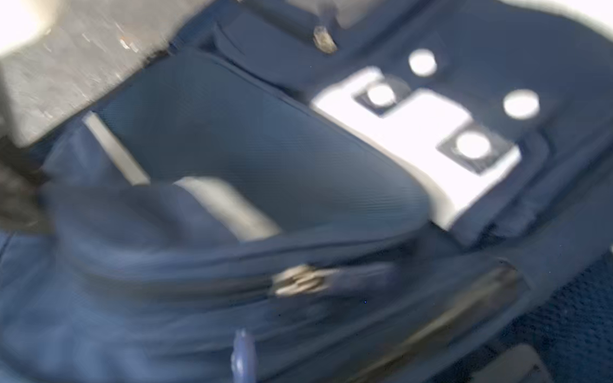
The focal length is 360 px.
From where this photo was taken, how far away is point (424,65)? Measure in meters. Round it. Roughly 0.27 m from the viewpoint.
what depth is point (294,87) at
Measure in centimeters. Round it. That's 26 cm.
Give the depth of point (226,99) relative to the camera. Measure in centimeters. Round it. Roughly 26 cm.
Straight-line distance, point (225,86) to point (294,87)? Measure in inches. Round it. Estimated: 2 in.
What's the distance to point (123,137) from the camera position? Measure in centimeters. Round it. I'd say 25 cm.
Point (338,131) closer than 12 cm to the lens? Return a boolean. false
